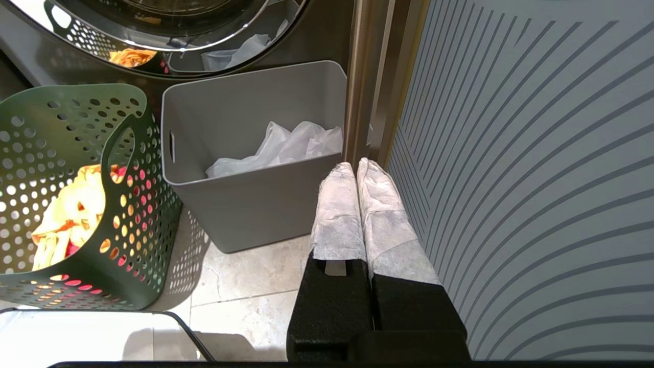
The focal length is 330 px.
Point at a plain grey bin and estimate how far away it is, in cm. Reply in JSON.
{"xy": [253, 207], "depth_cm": 62.4}
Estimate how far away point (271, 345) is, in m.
0.652
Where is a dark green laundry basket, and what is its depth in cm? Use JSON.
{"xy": [73, 127], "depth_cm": 69.6}
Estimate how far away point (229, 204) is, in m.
0.596
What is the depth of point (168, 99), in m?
0.648
